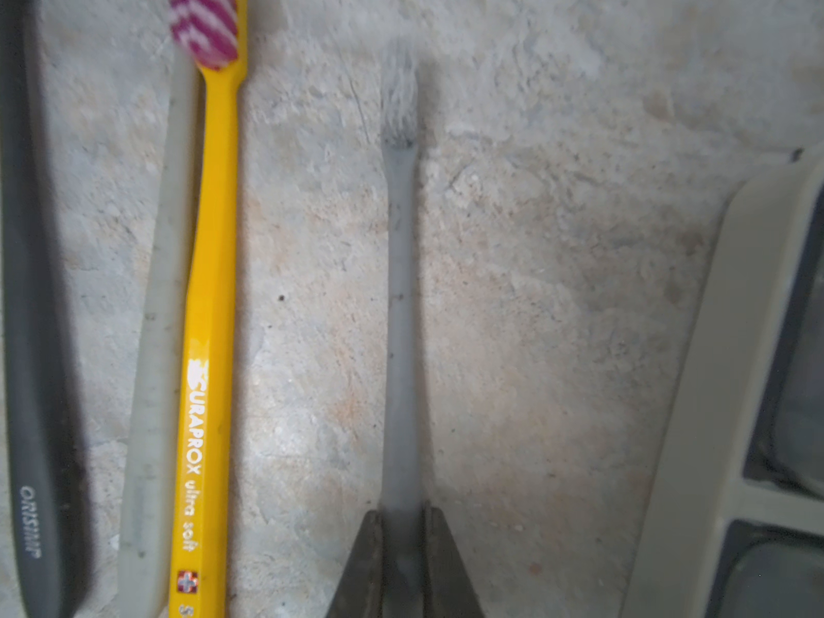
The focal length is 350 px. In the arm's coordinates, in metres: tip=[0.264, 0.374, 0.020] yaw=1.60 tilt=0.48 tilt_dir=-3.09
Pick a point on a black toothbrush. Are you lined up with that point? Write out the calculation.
Black toothbrush: pixel (44, 470)
Going straight down, the gripper lands at: (403, 525)
Gap right in the picture ≈ -0.098 m
Gap up in the picture ≈ 0.014 m
Picture right, in the arm's axes = (cos(yaw), sin(yaw)) = (cos(1.60), sin(1.60)) = (-0.029, 1.000)
Picture up, in the arm's axes = (-sin(yaw), cos(yaw)) = (-1.000, -0.029)
Move = gap right · picture right + gap up · picture up = -0.098 · (-0.029, 1.000) + 0.014 · (-1.000, -0.029) = (-0.011, -0.098) m
Target = tip + move = (0.264, 0.374) + (-0.011, -0.098) = (0.253, 0.276) m
Length of the move = √((-0.011)² + (-0.098)²) = 0.099 m
Lined up (within 0.02 m)? 0.099 ≥ 0.02, so no
